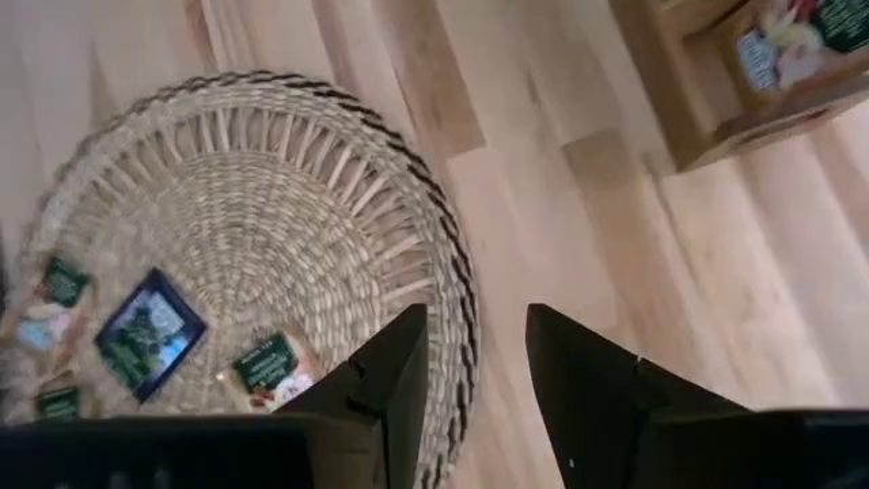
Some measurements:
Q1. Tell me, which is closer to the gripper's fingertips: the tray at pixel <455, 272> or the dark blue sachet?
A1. the tray

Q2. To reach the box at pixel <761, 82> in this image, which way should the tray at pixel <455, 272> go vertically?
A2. up

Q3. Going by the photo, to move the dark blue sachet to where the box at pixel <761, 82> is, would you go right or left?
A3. right

